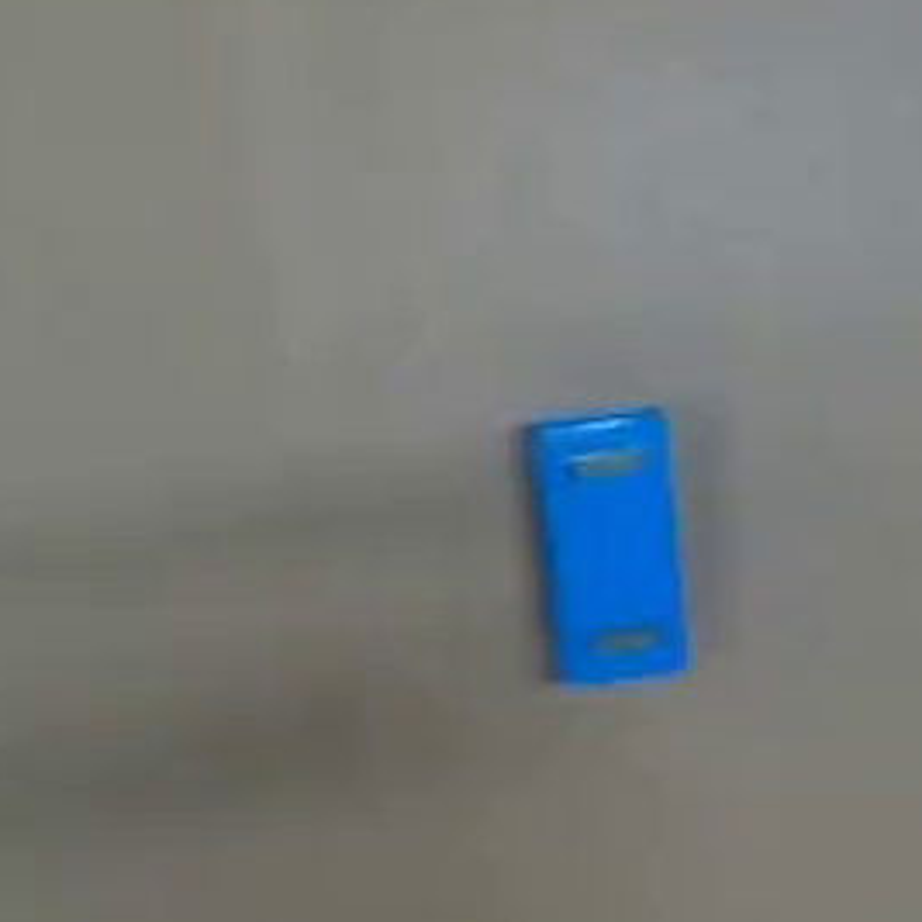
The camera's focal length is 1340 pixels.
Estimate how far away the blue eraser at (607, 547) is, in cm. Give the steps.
Actual span ≈ 10.5 cm
Endpoints: (594, 416), (621, 677)
Span in the image = √((621 − 594)² + (677 − 416)²) = 262 px
Distance = focal length × actual span ÷ span in the image = 1340 × 10.5 ÷ 262 = 53.7 cm
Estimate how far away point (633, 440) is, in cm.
52.7
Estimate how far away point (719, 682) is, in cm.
57.0
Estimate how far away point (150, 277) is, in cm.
54.9
